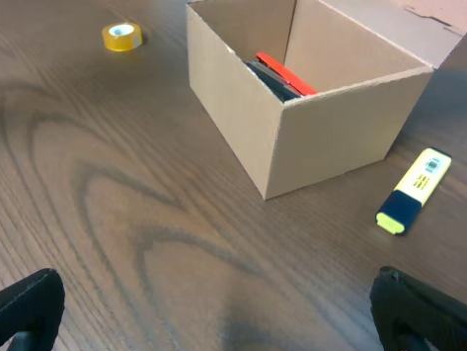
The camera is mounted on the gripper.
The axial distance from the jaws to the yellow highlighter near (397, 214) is 15 centimetres.
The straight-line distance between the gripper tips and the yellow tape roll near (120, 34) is 45 centimetres.
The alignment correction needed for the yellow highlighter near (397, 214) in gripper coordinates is 15 centimetres right and 6 centimetres down.
